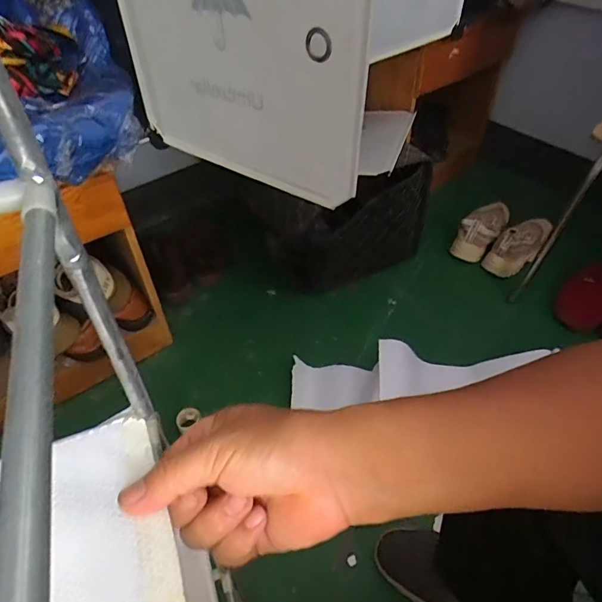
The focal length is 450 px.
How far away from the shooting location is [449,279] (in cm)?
122.1

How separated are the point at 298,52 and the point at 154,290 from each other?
60.5 cm

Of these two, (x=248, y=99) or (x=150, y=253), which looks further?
(x=150, y=253)

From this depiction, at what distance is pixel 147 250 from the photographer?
4.001ft

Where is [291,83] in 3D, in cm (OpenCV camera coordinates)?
(-1.1, -23.3, 48.3)

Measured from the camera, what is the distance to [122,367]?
25.6cm

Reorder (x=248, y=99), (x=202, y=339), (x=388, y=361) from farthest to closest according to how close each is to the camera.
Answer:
(x=202, y=339), (x=388, y=361), (x=248, y=99)

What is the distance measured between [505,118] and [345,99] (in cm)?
132.5

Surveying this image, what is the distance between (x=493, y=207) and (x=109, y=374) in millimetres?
1143

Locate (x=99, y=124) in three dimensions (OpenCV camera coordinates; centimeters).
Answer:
(-26.5, -23.1, 59.0)

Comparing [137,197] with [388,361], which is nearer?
[388,361]

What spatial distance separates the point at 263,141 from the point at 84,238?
1.300 ft

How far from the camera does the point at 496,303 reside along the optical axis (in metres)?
1.177

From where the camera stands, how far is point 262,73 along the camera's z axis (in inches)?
19.37

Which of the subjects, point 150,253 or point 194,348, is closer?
point 194,348

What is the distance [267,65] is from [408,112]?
0.807m

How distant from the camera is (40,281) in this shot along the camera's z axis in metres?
0.137

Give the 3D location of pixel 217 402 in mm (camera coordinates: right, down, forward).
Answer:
(-181, 220, 979)

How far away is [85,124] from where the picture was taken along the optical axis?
0.574 meters

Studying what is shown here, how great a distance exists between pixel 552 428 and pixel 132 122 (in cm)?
63.8

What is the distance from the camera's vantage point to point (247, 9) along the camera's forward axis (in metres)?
0.461

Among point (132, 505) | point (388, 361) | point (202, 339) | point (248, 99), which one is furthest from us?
point (202, 339)

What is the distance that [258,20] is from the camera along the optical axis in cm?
45.8
